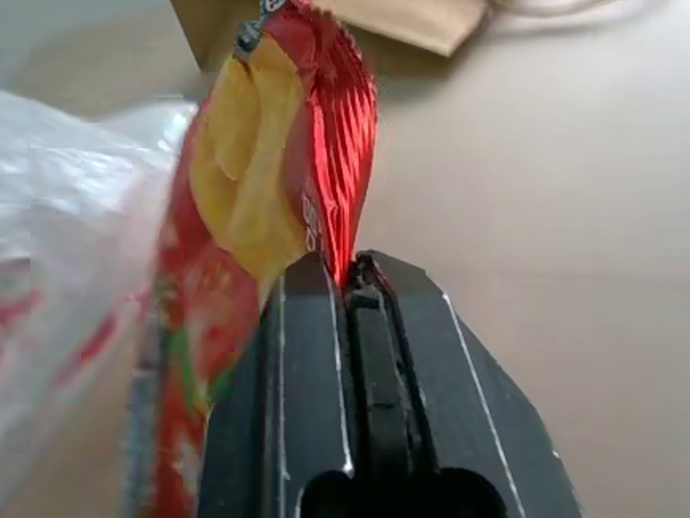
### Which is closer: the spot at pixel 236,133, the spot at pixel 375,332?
The spot at pixel 375,332.

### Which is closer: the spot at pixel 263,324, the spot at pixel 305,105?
The spot at pixel 263,324.

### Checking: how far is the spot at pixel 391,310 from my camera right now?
77 mm.

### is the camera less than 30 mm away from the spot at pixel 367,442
No.

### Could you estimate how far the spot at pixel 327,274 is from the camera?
82 mm.

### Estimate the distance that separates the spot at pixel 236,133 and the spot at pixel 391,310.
80 mm.

